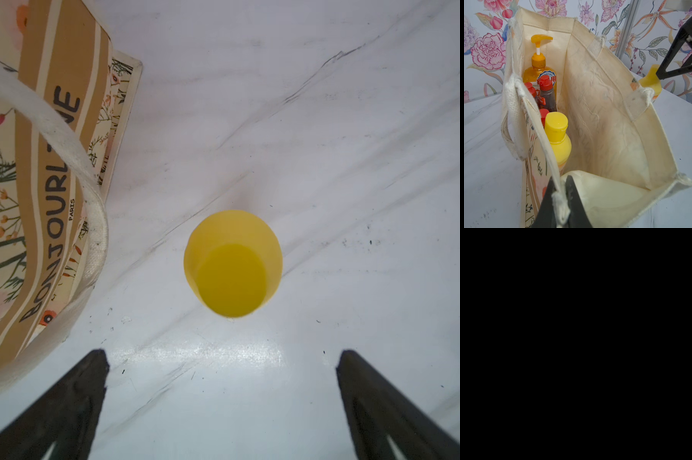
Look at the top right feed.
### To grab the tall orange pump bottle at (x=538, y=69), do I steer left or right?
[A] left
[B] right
A

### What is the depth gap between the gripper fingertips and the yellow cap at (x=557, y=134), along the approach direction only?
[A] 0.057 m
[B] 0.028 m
A

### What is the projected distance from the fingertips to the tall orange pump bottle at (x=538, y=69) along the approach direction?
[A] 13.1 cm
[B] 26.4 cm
B

